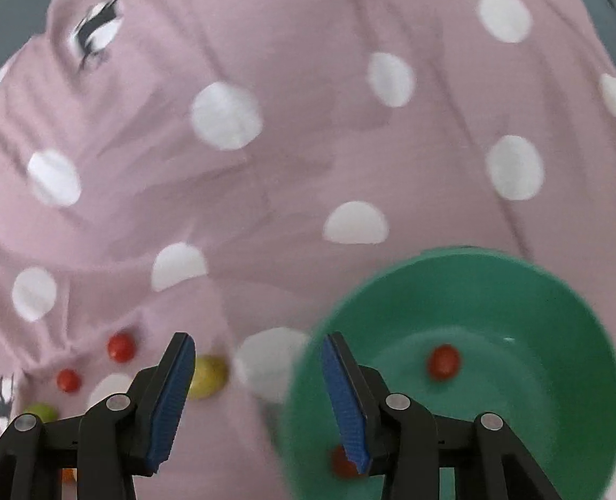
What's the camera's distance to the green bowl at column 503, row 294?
8.3 inches.
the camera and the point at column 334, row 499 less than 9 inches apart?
Yep.
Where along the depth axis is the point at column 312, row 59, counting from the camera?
12.0 inches.
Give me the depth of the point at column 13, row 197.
10.6 inches.
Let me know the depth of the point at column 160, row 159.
11.9 inches.
